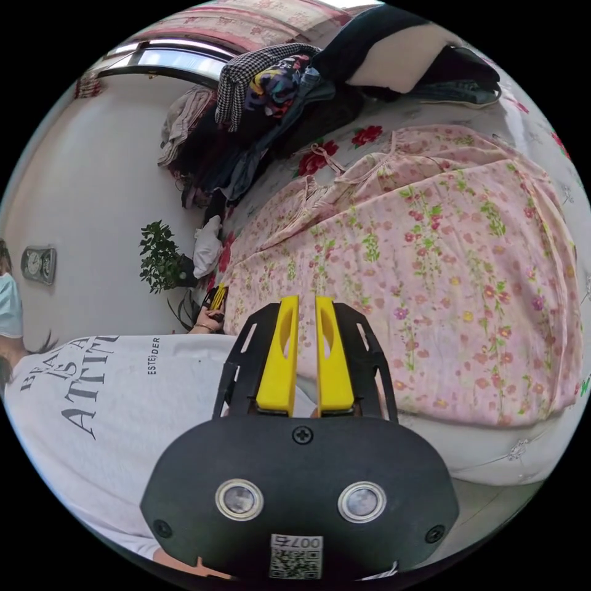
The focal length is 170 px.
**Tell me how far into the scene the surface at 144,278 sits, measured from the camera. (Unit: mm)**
Around 879 mm.

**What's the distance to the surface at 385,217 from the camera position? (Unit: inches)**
Around 10.7 in.

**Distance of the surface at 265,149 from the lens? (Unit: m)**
Around 0.560 m.

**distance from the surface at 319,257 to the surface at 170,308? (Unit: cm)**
Around 136.1 cm.

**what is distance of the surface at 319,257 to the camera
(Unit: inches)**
Around 15.1 in.

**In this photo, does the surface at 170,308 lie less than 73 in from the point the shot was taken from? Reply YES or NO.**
YES.

